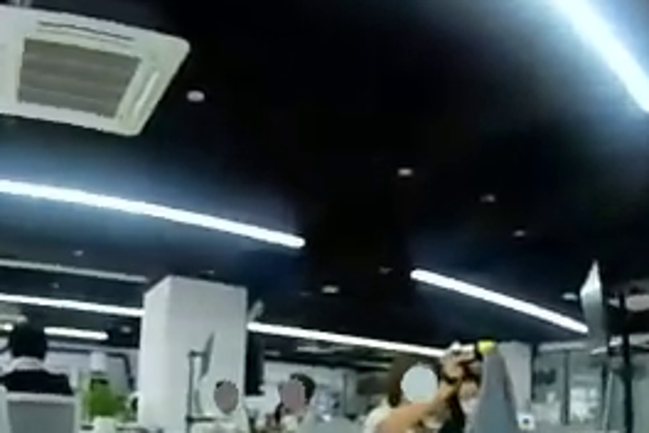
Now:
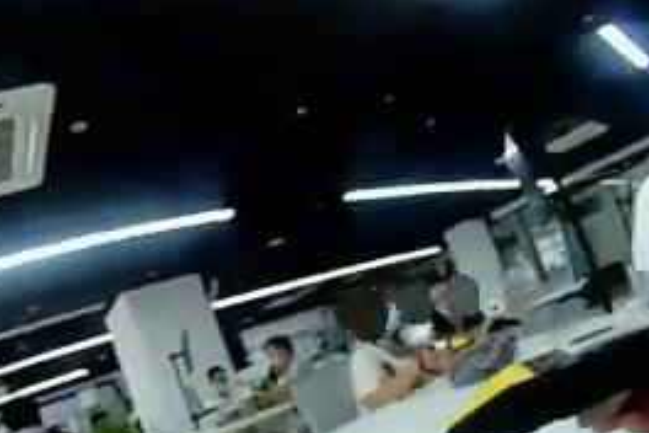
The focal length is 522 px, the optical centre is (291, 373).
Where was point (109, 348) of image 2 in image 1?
[136, 323]
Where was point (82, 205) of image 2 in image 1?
[166, 174]
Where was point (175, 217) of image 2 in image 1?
[248, 225]
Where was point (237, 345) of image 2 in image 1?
[255, 371]
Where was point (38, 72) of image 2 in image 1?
[178, 26]
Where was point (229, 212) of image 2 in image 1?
[299, 242]
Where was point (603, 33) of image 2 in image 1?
out of view
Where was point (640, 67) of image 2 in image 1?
out of view
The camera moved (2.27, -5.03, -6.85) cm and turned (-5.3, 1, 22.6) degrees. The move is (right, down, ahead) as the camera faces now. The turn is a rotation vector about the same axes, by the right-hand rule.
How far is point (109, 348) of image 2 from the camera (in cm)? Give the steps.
Same point in image 1: (136, 323)
Lens distortion: too large to triangulate
Depth by eye ≈ 545.9 cm
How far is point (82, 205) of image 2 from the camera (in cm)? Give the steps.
Same point in image 1: (166, 174)
Lens distortion: too large to triangulate
Depth by eye ≈ 336.1 cm
